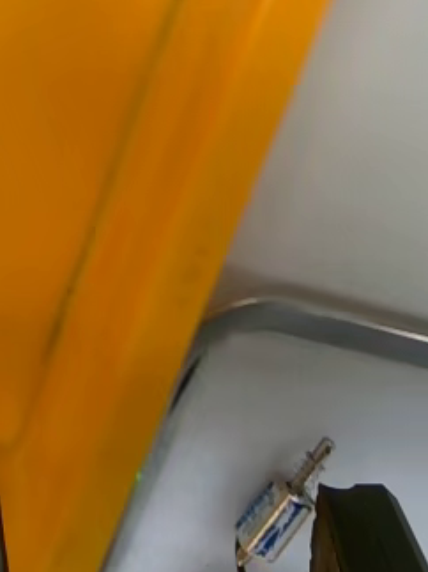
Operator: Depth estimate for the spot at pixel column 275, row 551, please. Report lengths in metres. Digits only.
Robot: 0.292
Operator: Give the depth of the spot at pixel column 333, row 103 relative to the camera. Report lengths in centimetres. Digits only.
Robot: 23.6
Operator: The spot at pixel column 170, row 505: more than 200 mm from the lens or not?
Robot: Yes.
